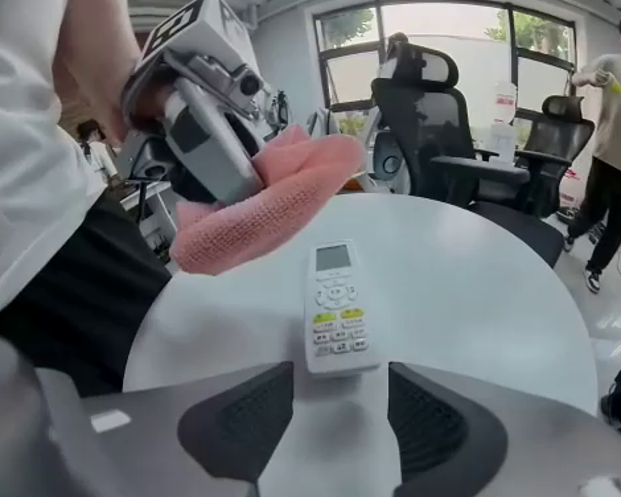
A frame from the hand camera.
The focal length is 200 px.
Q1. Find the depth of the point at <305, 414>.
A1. 104 millimetres

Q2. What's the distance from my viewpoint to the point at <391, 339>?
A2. 135 millimetres

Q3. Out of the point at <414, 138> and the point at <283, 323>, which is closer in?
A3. the point at <283, 323>

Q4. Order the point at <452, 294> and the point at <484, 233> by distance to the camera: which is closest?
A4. the point at <452, 294>

